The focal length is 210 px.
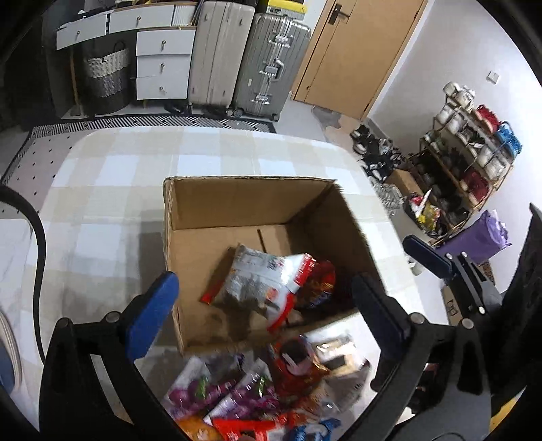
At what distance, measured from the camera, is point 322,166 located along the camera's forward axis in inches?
17.49

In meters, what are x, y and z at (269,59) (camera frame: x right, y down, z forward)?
(0.013, -1.070, 1.149)

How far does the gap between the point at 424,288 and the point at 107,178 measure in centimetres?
167.7

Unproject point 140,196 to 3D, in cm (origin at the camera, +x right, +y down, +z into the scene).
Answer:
(-20.4, -2.9, 28.7)

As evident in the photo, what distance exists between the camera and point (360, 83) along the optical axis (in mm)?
1796

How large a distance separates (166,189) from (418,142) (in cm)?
215.8

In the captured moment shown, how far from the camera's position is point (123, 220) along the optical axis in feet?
0.84

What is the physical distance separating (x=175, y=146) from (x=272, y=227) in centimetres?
25.7

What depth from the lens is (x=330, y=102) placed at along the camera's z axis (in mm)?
2006

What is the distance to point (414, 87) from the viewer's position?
1443 millimetres

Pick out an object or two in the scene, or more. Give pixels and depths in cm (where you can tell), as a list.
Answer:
- open cardboard box [237,207]: 25.7 cm
- red pack [318,282]

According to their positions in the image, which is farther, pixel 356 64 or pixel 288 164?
pixel 356 64

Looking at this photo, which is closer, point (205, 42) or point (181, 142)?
point (181, 142)

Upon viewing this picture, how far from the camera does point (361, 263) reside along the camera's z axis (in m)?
0.23

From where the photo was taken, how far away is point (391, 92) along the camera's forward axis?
5.742ft

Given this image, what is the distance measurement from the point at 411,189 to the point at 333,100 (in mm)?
1360

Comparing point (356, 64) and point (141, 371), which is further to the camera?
point (356, 64)

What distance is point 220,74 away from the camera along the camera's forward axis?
121.6 centimetres
